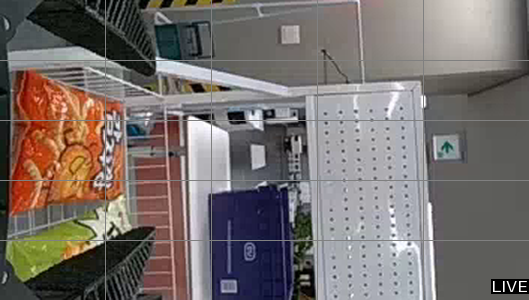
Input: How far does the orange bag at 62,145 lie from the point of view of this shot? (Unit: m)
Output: About 0.34 meters
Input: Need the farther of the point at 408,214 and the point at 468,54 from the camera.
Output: The point at 468,54
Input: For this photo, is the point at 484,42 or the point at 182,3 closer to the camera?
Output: The point at 484,42
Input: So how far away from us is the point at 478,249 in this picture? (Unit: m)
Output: About 2.69 meters
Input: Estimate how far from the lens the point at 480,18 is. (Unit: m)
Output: About 2.01 meters
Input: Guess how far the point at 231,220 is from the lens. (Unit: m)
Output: About 1.42 meters
